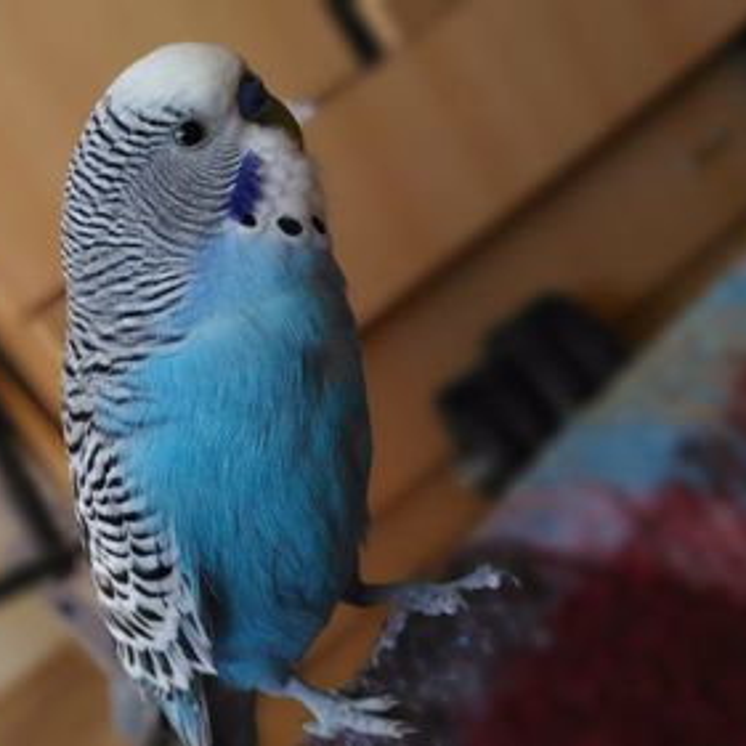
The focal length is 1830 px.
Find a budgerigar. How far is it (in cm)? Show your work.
Position in the image: (216, 396)
Edges: (168, 46), (248, 742)
Apparent span = √((248 - 168)² + (742 - 46)²) = 701 px
True span ≈ 12.5 cm
Distance from the camera = focal length × true span / apparent span = 1830 × 12.5 / 701 = 32.6 cm
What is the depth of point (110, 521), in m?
0.341
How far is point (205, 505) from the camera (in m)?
0.337
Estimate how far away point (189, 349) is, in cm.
32.4
